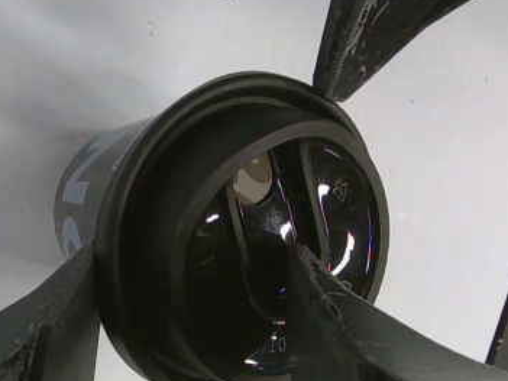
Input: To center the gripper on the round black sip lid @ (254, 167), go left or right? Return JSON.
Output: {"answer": "right"}
